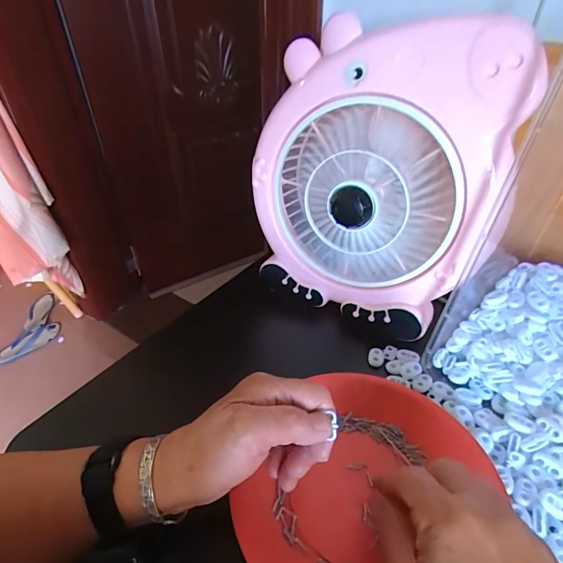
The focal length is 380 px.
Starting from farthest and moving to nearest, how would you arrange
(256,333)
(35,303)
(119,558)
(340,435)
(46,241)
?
(35,303)
(46,241)
(256,333)
(340,435)
(119,558)

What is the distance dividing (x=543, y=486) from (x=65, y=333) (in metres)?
1.579

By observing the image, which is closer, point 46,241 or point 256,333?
point 256,333

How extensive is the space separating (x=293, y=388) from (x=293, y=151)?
0.308m

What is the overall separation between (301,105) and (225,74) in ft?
3.711

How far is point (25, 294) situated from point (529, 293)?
1797 mm

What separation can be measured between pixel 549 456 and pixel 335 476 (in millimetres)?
167

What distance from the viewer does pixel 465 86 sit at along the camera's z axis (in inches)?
12.42

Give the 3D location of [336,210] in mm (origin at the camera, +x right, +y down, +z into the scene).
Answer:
(54, -70, 397)

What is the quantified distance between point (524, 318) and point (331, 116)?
11.10 inches

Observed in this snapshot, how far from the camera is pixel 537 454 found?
0.318m

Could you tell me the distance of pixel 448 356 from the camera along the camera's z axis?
1.290 feet

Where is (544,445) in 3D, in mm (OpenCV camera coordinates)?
(209, 132, 321)

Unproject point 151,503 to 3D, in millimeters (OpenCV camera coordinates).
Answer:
(-79, 134, 218)

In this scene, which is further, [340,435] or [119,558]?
[340,435]

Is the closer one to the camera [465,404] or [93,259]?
[465,404]

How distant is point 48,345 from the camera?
4.564 feet

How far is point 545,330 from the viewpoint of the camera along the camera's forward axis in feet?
1.260

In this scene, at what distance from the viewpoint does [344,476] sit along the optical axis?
1.028ft

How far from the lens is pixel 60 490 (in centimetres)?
23.7

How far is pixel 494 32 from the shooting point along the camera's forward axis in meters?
0.291

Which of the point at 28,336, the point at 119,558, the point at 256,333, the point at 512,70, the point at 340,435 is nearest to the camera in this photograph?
the point at 119,558

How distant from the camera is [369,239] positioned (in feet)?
1.294
